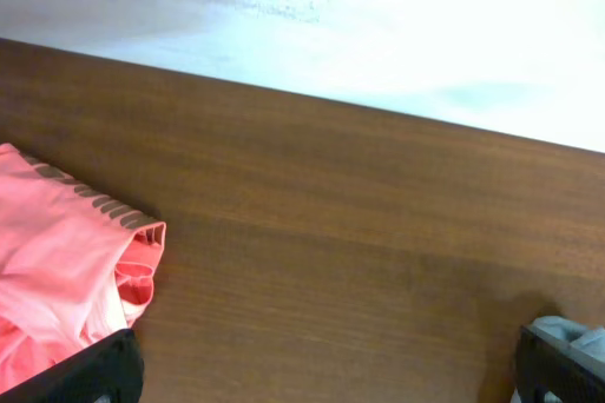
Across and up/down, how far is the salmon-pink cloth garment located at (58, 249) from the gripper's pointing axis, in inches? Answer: Left by 8.4 in and down by 3.4 in.
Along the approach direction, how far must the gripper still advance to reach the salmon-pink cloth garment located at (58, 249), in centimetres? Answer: 18.5 cm.
